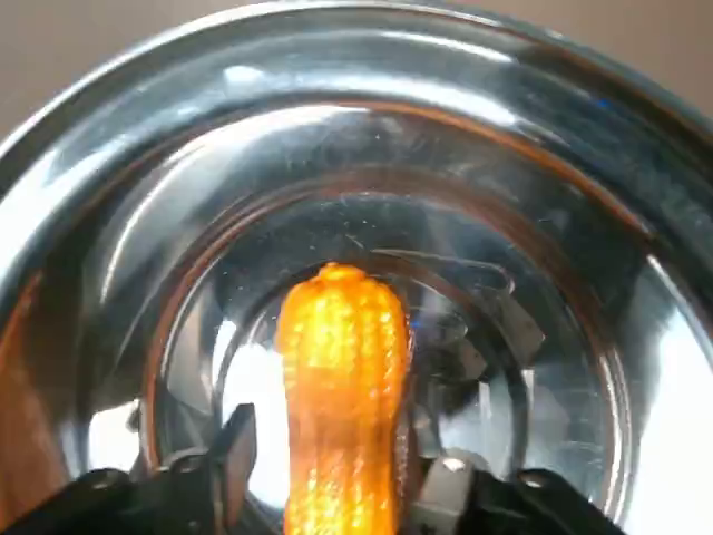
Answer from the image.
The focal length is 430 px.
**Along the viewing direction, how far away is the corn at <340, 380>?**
194 mm

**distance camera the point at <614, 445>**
238 mm

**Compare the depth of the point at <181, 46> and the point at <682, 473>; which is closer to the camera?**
the point at <181, 46>

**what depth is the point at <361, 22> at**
193 mm

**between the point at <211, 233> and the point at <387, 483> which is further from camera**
the point at <211, 233>

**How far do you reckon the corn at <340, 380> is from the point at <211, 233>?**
111 mm

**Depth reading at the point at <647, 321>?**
236 mm

